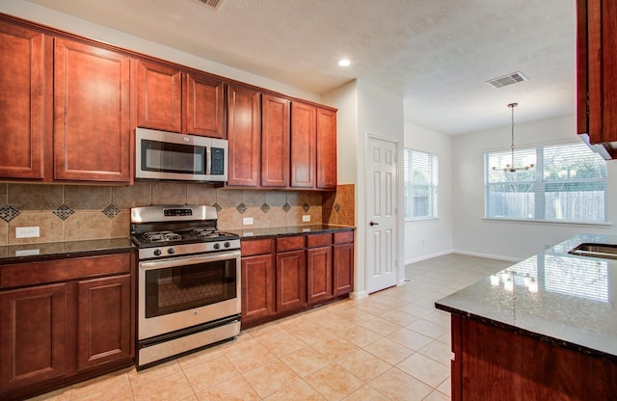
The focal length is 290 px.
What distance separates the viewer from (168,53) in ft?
9.69

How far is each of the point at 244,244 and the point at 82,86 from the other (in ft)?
6.01

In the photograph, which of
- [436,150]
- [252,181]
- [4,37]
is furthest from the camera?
[436,150]

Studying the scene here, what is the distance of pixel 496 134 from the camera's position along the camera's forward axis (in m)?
6.09

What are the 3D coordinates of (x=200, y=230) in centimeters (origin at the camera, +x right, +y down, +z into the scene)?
(-109, 30, 287)

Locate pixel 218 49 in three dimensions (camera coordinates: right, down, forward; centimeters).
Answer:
(-94, -157, 299)

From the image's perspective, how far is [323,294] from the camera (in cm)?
341

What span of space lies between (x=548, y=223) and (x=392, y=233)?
3.49 meters

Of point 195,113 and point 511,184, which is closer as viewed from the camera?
point 195,113

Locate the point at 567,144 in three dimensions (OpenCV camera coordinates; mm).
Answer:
(4700, -1024, 5195)

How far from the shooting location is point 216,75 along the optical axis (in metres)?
2.85

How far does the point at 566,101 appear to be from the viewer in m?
4.46

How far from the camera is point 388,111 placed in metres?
4.16

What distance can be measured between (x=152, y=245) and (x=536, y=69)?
454 cm

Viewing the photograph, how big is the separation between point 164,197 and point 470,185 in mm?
6315

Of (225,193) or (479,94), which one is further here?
(479,94)

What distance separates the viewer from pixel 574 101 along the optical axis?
4.46 m

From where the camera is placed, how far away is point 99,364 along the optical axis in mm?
2082

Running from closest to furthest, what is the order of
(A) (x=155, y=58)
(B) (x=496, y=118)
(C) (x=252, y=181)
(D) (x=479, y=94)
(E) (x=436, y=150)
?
(A) (x=155, y=58) → (C) (x=252, y=181) → (D) (x=479, y=94) → (B) (x=496, y=118) → (E) (x=436, y=150)

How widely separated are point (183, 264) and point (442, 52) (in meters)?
3.31

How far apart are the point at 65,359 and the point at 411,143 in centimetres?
580

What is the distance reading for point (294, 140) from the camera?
352 cm

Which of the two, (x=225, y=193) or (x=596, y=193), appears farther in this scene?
(x=596, y=193)
